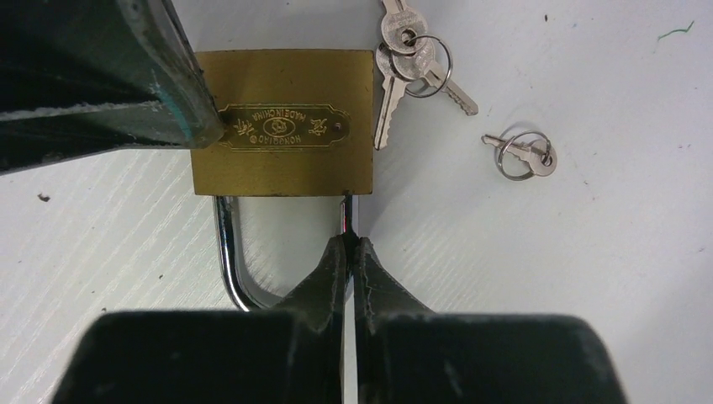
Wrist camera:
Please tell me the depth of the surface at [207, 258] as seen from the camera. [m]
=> 0.150
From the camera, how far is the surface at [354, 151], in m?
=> 0.127
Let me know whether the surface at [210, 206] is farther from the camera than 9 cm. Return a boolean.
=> True
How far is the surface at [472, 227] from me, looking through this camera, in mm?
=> 161
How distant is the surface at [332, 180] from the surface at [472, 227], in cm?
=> 7.1
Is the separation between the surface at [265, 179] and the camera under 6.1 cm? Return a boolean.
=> False
